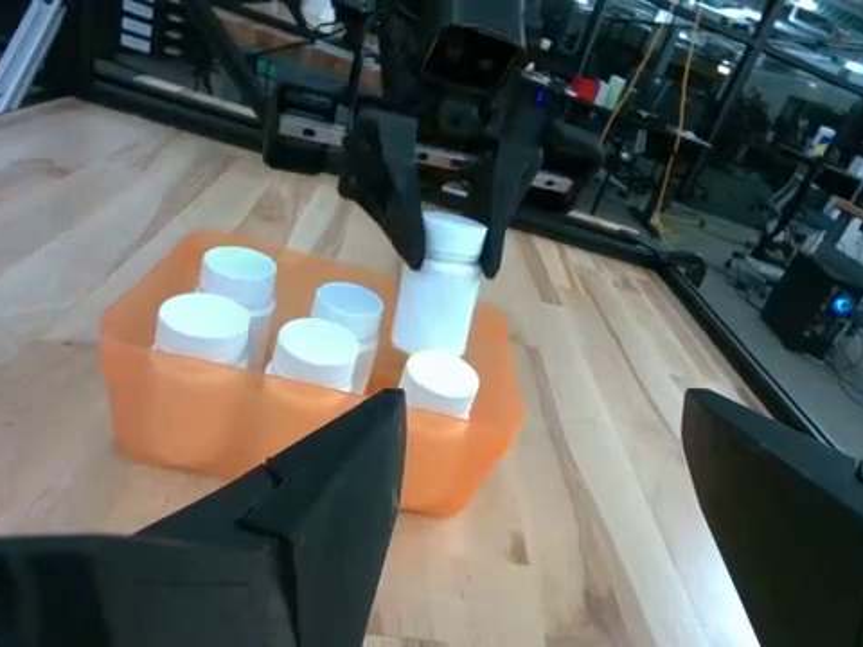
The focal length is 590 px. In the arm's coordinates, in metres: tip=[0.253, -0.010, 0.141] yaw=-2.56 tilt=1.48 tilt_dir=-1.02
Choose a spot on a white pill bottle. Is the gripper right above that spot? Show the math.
White pill bottle: pixel (437, 286)
Where the gripper would land: below the image
Error right in the image: about -0.027 m
Error up in the image: about 0.163 m
Image right, in the arm's axes = (cos(yaw), sin(yaw)) = (cos(-2.56), sin(-2.56)) = (-0.836, -0.549)
Image up, in the arm's axes = (-sin(yaw), cos(yaw)) = (0.549, -0.836)
Move = error right * image right + error up * image up = -0.027 * (-0.836, -0.549) + 0.163 * (0.549, -0.836) = (0.112, -0.121) m
Target = tip + move = (0.253, -0.010) + (0.112, -0.121) = (0.365, -0.131) m
Length of the move = sqrt(0.112^2 + (-0.121)^2) = 0.165 m
Lined up (within 0.02 m)? 0.165 >= 0.02, so no
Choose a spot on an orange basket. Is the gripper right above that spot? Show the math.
Orange basket: pixel (209, 416)
Where the gripper would land: below the image
Error right in the image: about -0.104 m
Error up in the image: about 0.111 m
Image right, in the arm's axes = (cos(yaw), sin(yaw)) = (cos(-2.56), sin(-2.56)) = (-0.836, -0.549)
Image up, in the arm's axes = (-sin(yaw), cos(yaw)) = (0.549, -0.836)
Move = error right * image right + error up * image up = -0.104 * (-0.836, -0.549) + 0.111 * (0.549, -0.836) = (0.148, -0.036) m
Target = tip + move = (0.253, -0.010) + (0.148, -0.036) = (0.401, -0.046) m
Length of the move = sqrt(0.148^2 + (-0.036)^2) = 0.152 m
Lined up (within 0.02 m)? 0.152 >= 0.02, so no
